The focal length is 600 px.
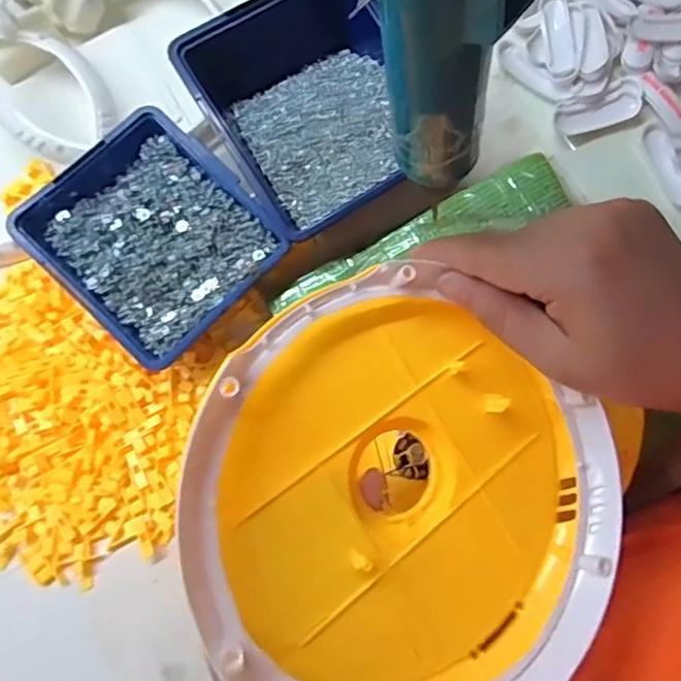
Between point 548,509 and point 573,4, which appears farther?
point 573,4

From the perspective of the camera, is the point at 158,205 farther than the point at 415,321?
Yes

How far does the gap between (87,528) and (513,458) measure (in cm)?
27.6

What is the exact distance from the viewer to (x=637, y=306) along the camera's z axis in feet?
0.720

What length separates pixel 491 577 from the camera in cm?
29.2

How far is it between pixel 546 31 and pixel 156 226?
0.333 metres

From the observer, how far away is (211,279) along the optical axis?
0.415m

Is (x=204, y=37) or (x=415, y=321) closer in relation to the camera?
(x=415, y=321)

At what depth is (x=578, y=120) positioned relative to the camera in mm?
417

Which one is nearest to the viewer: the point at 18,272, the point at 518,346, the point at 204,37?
the point at 518,346

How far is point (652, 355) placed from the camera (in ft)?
0.741

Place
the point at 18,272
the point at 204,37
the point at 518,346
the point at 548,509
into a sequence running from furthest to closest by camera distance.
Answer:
the point at 18,272, the point at 204,37, the point at 548,509, the point at 518,346

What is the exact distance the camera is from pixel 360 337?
278mm

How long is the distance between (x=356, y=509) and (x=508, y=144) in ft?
0.984

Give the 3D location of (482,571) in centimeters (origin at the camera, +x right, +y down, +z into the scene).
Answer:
(6.7, 10.5, 29.1)

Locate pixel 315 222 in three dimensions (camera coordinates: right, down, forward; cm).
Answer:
(-1.6, -8.0, 40.1)

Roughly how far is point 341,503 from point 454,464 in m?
0.056

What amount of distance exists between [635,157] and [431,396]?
276mm

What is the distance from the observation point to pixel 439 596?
0.932 ft

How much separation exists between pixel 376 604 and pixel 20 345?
12.41 inches

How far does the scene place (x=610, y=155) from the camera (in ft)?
1.382

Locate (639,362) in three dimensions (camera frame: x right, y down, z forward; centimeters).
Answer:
(11.9, 0.9, 23.0)

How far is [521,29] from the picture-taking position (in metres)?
0.445
